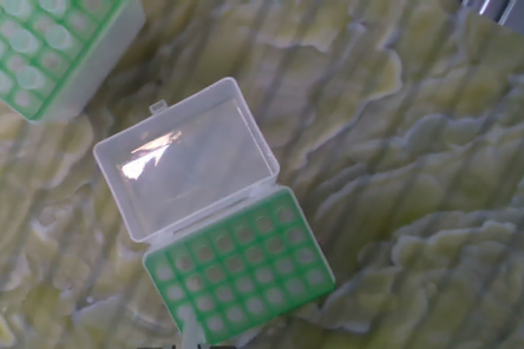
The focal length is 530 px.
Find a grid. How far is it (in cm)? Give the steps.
Location: (241, 271)
Edges: (169, 307), (312, 236)
Size in the image = sqrt((312 - 169)^2 + (307 - 236)^2) = 160 px
Physical size: about 12.0 cm
Distance from the camera = focal length * physical size / size in the image = 530 * 12.0 / 160 = 39.8 cm
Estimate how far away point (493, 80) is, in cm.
50.4
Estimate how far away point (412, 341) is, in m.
0.545
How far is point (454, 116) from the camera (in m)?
0.509
